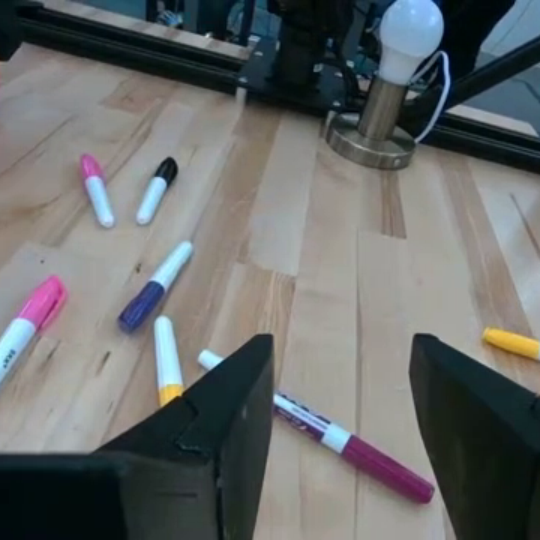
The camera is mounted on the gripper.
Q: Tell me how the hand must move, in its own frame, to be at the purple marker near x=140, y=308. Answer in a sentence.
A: Using the gripper's own axes, the move from the fingertips to the purple marker near x=140, y=308 is 10.2 centimeters left, 5.6 centimeters down and 15.5 centimeters forward.
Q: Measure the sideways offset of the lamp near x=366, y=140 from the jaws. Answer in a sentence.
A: I need to move sideways to line up with the lamp near x=366, y=140, and the move is 5.6 centimeters right.
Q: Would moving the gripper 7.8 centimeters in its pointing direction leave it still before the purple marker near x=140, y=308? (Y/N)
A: Y.
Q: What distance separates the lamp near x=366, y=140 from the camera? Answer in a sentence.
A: From the lens, the lamp near x=366, y=140 is about 50.9 centimeters away.
